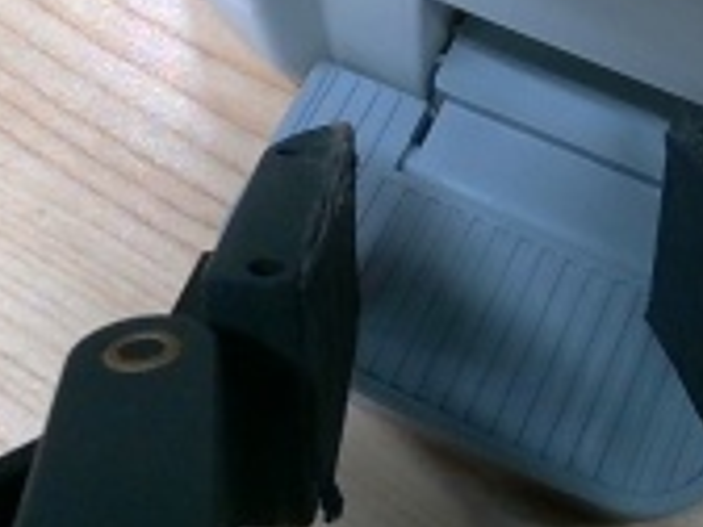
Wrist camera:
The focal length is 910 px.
Camera-wise, the surface at 123,48 or the surface at 361,386, which is closer? Format: JSON
=> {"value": "surface at 361,386"}
please estimate depth for the surface at 550,73
I need it in inches. Format: JSON
=> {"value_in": 4.4}
Find the distance between the surface at 520,227 and the surface at 500,148. I need it in inches. Format: JSON
=> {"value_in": 0.4}
From the camera, how far is the surface at 671,140? I need it in inches. Format: JSON
=> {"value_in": 3.4}
Estimate the distance between the camera and the surface at 520,227. I need it in inches. Format: JSON
=> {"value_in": 4.6}
Measure the straight-line distance from the surface at 361,386 to the surface at 349,161. I need it in inches. Format: JSON
=> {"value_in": 1.3}
